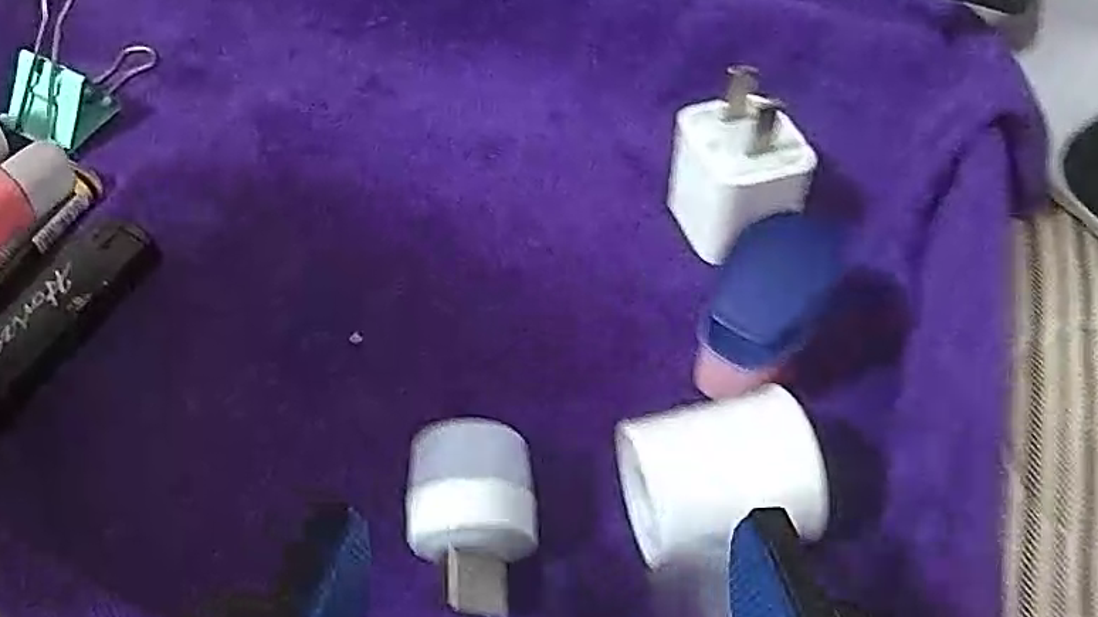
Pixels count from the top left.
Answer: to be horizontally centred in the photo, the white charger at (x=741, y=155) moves left.
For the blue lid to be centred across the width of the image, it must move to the left.
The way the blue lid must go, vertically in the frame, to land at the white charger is up.
